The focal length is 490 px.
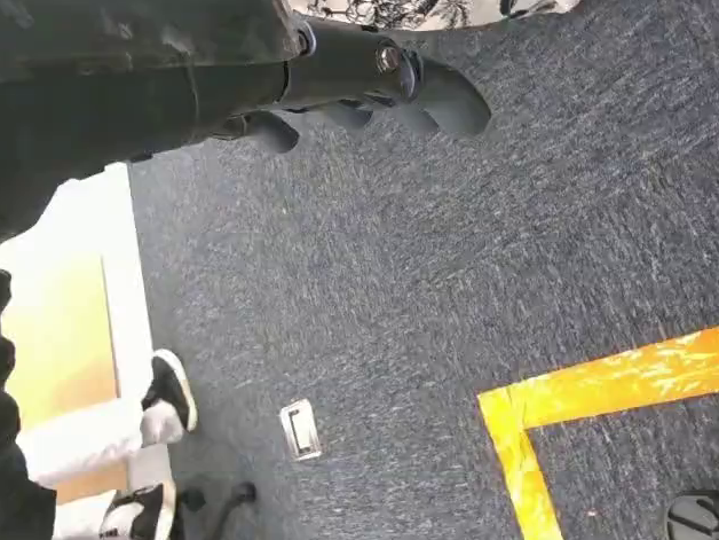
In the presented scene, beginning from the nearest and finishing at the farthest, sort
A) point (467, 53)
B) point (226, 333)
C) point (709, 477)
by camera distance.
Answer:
point (709, 477)
point (467, 53)
point (226, 333)

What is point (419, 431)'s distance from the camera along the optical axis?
67.6 cm

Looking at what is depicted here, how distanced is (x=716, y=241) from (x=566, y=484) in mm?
288

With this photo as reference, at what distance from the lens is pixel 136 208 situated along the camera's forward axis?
57.86 inches

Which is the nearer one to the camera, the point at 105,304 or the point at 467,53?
the point at 467,53

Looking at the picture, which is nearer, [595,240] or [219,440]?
[595,240]

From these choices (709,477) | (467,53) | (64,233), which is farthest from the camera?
(64,233)

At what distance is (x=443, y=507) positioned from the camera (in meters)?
0.65

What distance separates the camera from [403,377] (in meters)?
0.69

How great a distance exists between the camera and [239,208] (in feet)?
3.35

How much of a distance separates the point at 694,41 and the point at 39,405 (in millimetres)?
1593

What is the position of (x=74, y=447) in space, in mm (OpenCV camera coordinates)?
(-633, 395, 1084)

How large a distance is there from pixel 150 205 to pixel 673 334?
4.333 ft

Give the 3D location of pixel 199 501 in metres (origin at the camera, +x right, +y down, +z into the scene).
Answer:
(-0.393, 0.569, 1.199)

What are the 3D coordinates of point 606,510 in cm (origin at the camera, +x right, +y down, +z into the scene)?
(25.0, 24.4, 48.9)

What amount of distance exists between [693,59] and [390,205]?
38.4 cm

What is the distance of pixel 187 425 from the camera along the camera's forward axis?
1.23m

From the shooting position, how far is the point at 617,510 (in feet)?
1.58

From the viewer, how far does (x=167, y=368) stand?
4.260 feet

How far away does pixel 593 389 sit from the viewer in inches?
19.53

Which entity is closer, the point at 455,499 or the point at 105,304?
the point at 455,499

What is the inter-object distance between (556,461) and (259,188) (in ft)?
2.30

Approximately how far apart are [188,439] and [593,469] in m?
1.03
